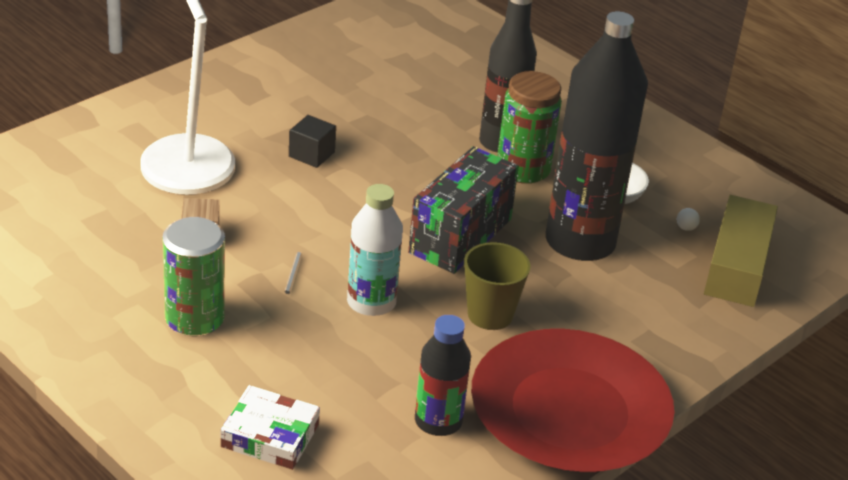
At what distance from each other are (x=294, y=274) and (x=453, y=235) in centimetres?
19.0

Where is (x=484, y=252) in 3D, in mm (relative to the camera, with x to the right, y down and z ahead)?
(69, 14, 1812)

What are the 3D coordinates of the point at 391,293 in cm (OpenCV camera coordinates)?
(-3.7, 6.1, 180.5)

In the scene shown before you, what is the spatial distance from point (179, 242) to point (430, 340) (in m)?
0.293

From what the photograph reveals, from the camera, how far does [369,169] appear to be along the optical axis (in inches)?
80.12

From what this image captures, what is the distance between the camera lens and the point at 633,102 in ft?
5.875

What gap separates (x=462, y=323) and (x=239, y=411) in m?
0.248

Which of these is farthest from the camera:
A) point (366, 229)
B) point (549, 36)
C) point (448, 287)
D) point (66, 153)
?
point (549, 36)

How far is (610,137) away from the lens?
1.811 m

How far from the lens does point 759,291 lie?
6.248 feet

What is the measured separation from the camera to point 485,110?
2066mm

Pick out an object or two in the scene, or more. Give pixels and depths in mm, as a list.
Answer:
- jar [530,124]: 1974 mm
- cup [494,283]: 1755 mm

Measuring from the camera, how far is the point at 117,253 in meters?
1.864

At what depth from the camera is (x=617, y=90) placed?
5.833 feet

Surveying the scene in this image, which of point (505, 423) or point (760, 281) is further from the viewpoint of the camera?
point (760, 281)

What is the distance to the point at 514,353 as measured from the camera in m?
1.761

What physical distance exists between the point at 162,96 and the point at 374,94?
0.285 m

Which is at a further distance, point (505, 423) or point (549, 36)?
point (549, 36)
